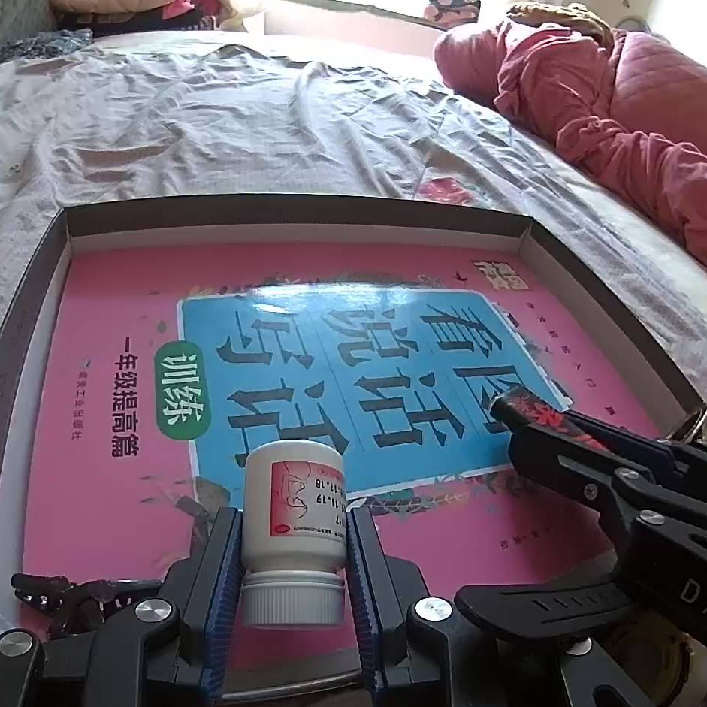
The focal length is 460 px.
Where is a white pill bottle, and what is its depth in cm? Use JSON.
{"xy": [293, 511], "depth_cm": 10.7}
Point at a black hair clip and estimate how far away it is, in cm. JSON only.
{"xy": [66, 597], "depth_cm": 9.9}
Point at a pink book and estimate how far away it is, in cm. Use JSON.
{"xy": [126, 488], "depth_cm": 14.1}
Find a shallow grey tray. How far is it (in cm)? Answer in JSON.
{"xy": [6, 368], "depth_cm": 14.0}
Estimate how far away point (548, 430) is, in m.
0.143
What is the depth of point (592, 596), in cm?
7.3
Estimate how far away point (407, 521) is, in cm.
14.6
